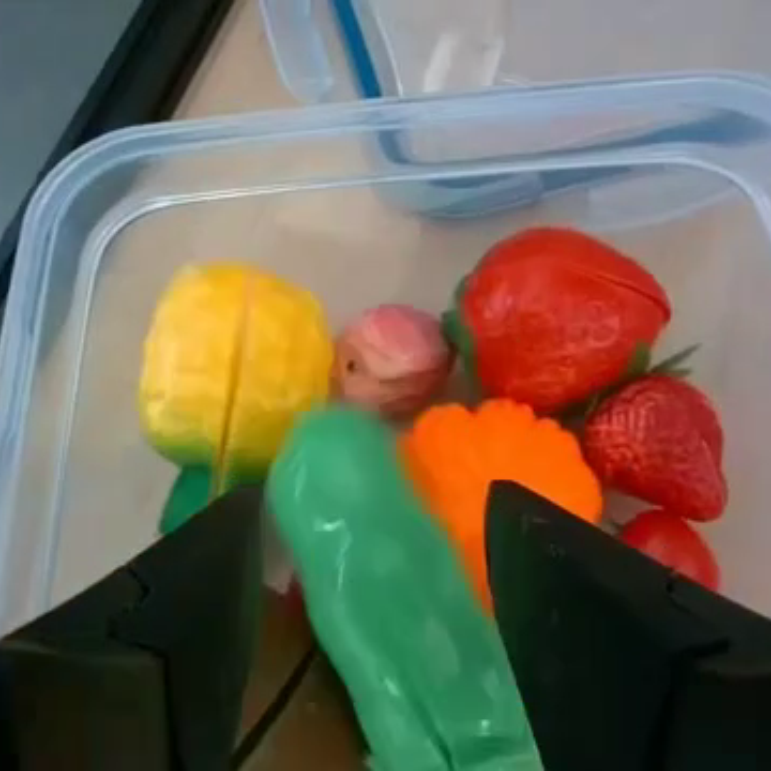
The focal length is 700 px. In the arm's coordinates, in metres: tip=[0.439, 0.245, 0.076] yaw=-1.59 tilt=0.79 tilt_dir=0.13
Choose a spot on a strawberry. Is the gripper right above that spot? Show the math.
Strawberry: at (649, 435)
Going straight down, the gripper lands at: (389, 545)
Offset right in the picture: about 0.058 m
Offset up in the picture: about 0.026 m
Picture right, in the arm's axes = (cos(yaw), sin(yaw)) = (cos(-1.59), sin(-1.59)) = (-0.019, -1.000)
Picture up, in the arm's axes = (-sin(yaw), cos(yaw)) = (1.000, -0.019)
Move = offset right * picture right + offset up * picture up = 0.058 * (-0.019, -1.000) + 0.026 * (1.000, -0.019) = (0.025, -0.058) m
Goal = tip + move = (0.439, 0.245) + (0.025, -0.058) = (0.464, 0.187) m
Length of the move = sqrt(0.025^2 + (-0.058)^2) = 0.063 m
Lined up (within 0.02 m)? 0.063 >= 0.02, so no
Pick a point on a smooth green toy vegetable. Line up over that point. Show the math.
Smooth green toy vegetable: at (407, 635)
Going straight down, the gripper lands at: (389, 545)
Offset right in the picture: about 0.003 m
Offset up in the picture: about -0.016 m
Picture right, in the arm's axes = (cos(yaw), sin(yaw)) = (cos(-1.59), sin(-1.59)) = (-0.019, -1.000)
Picture up, in the arm's axes = (-sin(yaw), cos(yaw)) = (1.000, -0.019)
Move = offset right * picture right + offset up * picture up = 0.003 * (-0.019, -1.000) + (-0.016) * (1.000, -0.019) = (-0.016, -0.003) m
Goal = tip + move = (0.439, 0.245) + (-0.016, -0.003) = (0.423, 0.242) m
Length of the move = sqrt((-0.016)^2 + (-0.003)^2) = 0.016 m
Lined up before the move (within 0.02 m)? 0.016 < 0.02, so yes
